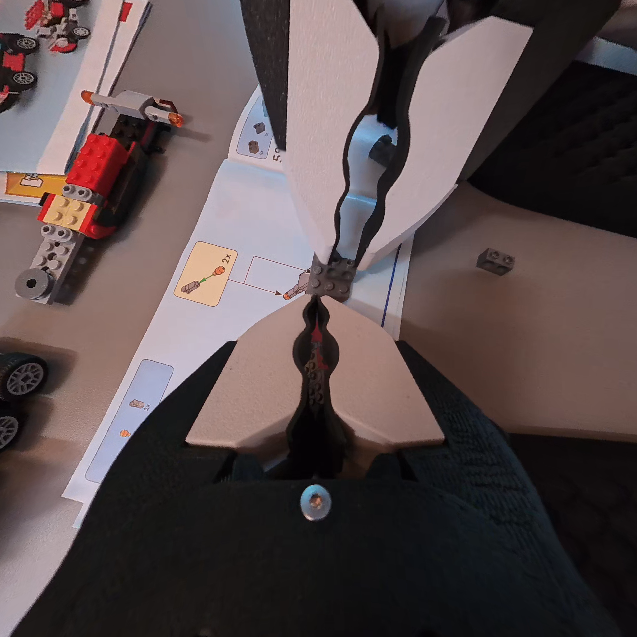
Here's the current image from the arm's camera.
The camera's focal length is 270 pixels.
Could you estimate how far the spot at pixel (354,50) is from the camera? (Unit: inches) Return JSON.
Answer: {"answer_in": 3.0}
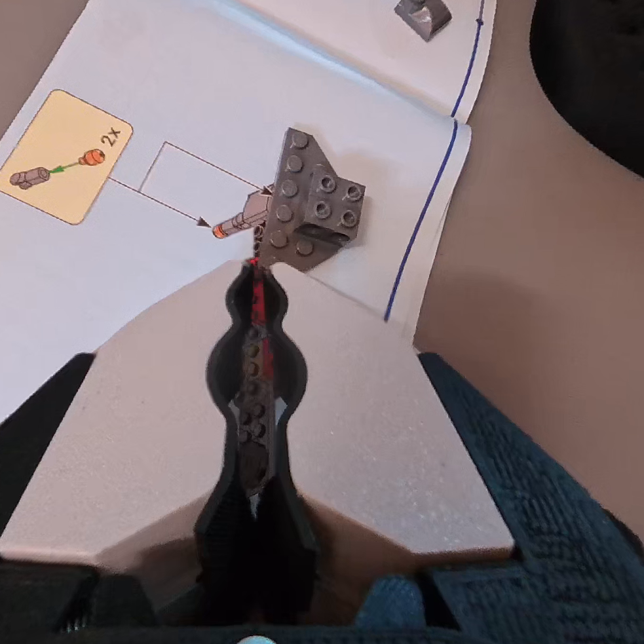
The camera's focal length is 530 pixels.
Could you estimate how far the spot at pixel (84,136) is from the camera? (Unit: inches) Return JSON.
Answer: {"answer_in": 5.6}
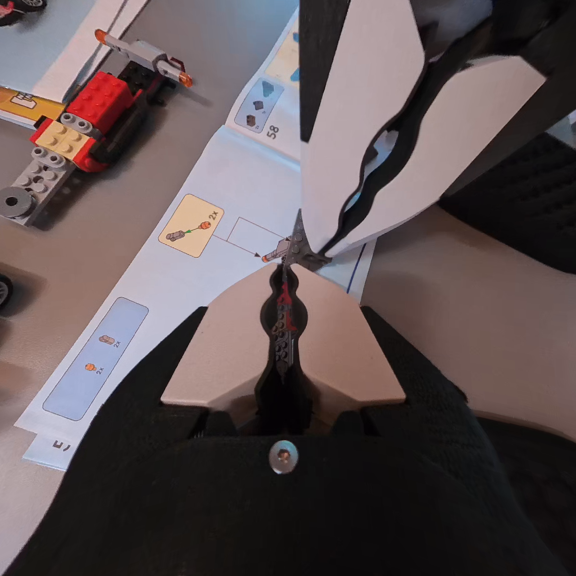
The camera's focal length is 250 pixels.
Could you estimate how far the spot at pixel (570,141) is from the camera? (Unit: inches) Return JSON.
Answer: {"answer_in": 10.4}
